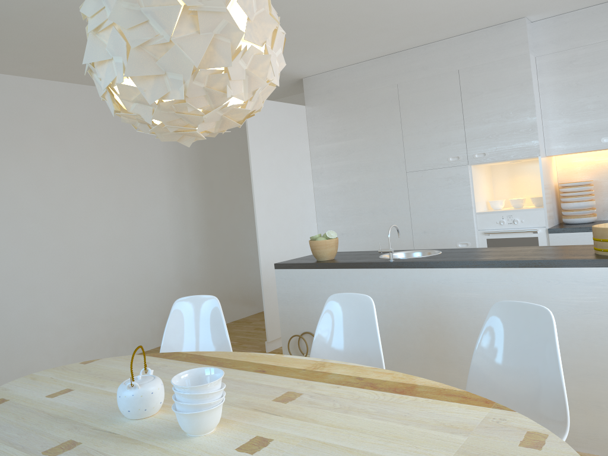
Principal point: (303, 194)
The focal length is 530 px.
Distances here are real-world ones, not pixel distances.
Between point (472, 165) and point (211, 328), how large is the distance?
2.90 metres

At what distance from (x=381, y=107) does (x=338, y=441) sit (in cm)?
412

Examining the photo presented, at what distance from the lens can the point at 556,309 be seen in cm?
262

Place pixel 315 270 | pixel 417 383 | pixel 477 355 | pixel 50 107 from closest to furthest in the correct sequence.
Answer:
pixel 417 383 → pixel 477 355 → pixel 315 270 → pixel 50 107

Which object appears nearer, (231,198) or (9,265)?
(9,265)

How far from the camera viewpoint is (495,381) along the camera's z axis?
2.02 metres

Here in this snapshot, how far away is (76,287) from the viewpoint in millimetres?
4860

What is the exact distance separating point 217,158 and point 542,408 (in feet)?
16.8

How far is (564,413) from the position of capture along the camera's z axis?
176 cm

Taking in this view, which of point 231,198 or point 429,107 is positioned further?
point 231,198

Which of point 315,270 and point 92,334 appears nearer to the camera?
point 315,270

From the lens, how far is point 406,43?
477 cm

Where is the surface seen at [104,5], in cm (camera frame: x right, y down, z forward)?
(-56, -53, 147)

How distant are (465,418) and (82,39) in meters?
3.62

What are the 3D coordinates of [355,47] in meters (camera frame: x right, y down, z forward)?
(0.46, -1.33, 4.74)

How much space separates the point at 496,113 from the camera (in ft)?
14.8

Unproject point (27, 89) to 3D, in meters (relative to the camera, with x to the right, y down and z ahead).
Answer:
(-2.45, -0.93, 4.66)

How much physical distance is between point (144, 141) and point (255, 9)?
4361 millimetres

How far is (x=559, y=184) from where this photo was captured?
4607 mm

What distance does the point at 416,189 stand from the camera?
4.97 metres

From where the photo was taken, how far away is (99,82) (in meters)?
1.62

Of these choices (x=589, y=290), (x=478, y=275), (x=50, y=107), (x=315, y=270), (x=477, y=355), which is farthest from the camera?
(x=50, y=107)

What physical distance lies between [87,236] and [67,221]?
239mm
